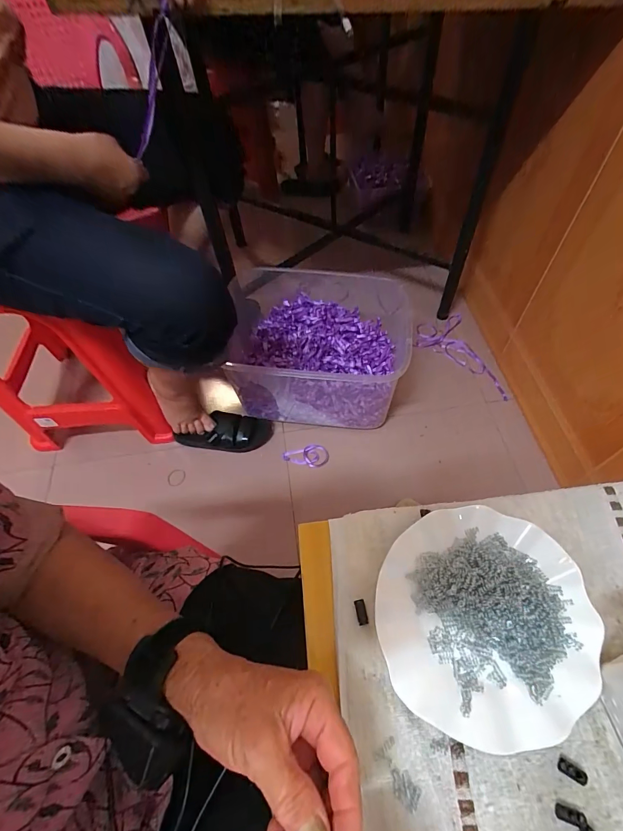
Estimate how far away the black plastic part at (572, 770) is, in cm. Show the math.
Edge pixels: (558, 760), (588, 781)
True span: about 2.8 cm
Span in pixels = sqrt((588 - 558)^2 + (781 - 760)^2) = 37 px
Focal length: about 360 px
Distance = focal length * true span / span in pixels = 360 * 2.8 / 37 = 27.2 cm
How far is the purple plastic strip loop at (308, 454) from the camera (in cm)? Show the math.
Edge pixels: (282, 454), (329, 459)
True span: about 12.5 cm
Span in pixels = sqrt((329 - 282)^2 + (459 - 454)^2) = 47 px
Distance = focal length * true span / span in pixels = 360 * 12.5 / 47 = 95.7 cm
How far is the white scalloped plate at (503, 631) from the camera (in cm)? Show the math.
Edge pixels: (489, 507), (490, 755)
True span: about 21.5 cm
Span in pixels = sqrt((490 - 489)^2 + (755 - 507)^2) = 248 px
Distance = focal length * true span / span in pixels = 360 * 21.5 / 248 = 31.2 cm
